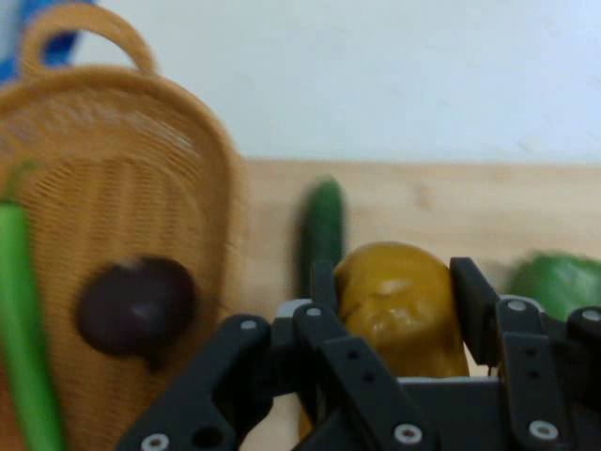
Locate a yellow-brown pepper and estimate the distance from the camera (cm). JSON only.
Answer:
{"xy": [399, 304], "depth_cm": 17.0}

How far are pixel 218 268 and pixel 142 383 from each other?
9.9 cm

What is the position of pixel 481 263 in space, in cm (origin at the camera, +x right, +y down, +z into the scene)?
(14.1, 3.0, 44.7)

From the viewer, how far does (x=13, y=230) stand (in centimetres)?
44.5

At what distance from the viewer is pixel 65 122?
0.463 meters

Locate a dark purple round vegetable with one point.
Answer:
[136, 304]

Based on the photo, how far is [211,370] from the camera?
124 millimetres

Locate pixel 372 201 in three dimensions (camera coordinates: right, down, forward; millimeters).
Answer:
(59, -19, 472)

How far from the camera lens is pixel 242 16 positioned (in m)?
0.581

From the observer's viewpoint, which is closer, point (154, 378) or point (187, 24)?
point (154, 378)

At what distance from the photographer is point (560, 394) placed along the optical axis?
4.06 inches

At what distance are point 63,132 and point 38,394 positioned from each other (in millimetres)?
205

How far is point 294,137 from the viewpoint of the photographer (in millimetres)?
521

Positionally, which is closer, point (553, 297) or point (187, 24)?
point (553, 297)

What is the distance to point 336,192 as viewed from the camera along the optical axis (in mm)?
461

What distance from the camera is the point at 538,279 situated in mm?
383

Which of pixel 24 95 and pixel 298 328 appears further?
pixel 24 95

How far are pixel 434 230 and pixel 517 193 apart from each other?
0.255 feet

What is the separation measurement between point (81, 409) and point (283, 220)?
0.208 meters
